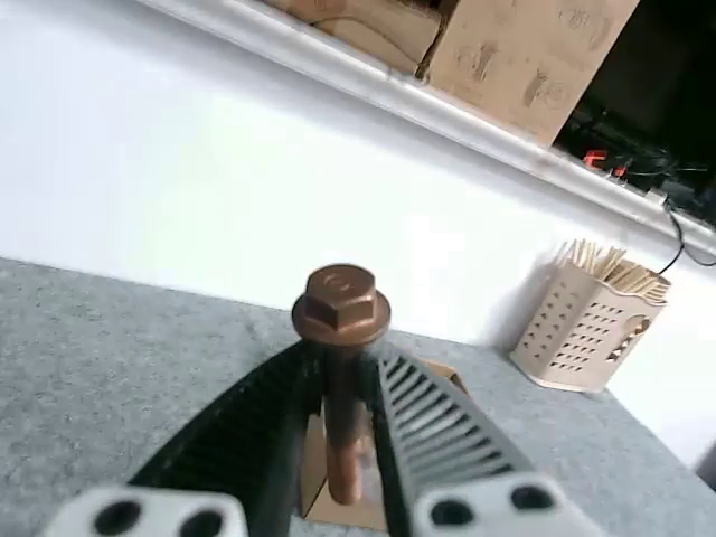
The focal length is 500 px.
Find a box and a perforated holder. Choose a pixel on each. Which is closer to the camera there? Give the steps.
Box: pixel (518, 58), depth ≈ 55.7 cm
Perforated holder: pixel (585, 327), depth ≈ 66.4 cm
Depths: 55.7 < 66.4
Closer: box
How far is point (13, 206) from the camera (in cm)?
43.7
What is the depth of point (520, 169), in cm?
58.6
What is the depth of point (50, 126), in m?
0.42
